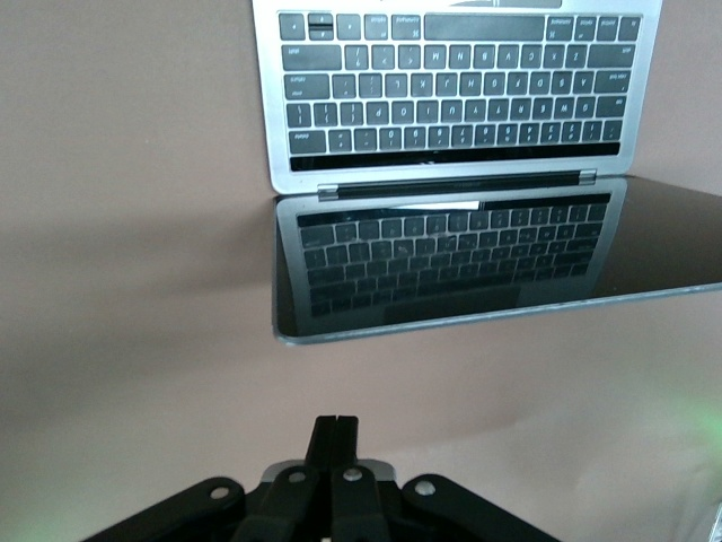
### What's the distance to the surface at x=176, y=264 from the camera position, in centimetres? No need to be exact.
Roughly 33 cm

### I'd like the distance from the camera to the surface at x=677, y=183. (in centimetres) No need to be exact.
Roughly 39 cm

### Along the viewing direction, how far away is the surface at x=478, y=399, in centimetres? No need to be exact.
Roughly 44 cm

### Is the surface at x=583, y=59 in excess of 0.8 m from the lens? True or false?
False

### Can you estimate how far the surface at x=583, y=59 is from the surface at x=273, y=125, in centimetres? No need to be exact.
Roughly 24 cm

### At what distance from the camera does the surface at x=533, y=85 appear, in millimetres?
Roughly 332 mm

